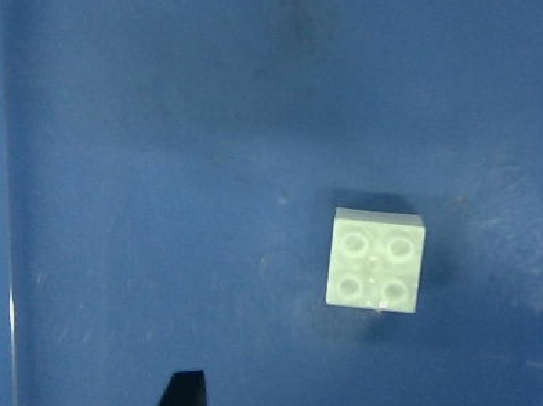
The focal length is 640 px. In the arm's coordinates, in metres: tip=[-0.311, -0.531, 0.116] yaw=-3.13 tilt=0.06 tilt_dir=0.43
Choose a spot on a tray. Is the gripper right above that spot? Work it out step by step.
Tray: at (133, 97)
Going straight down, the gripper lands at: (375, 271)
Error right in the picture ≈ -0.102 m
Error up in the picture ≈ 0.069 m
Picture right, in the arm's axes = (cos(yaw), sin(yaw)) = (cos(-3.13), sin(-3.13)) = (-1.000, -0.012)
Picture up, in the arm's axes = (-sin(yaw), cos(yaw)) = (0.012, -1.000)
Move = error right × picture right + error up × picture up = -0.102 × (-1.000, -0.012) + 0.069 × (0.012, -1.000) = (0.103, -0.068) m
New position = tip + move = (-0.311, -0.531) + (0.103, -0.068) = (-0.208, -0.599) m
Distance to move = √(0.103² + (-0.068)²) = 0.123 m
Lined up (within 0.02 m)? 0.123 ≥ 0.02, so no
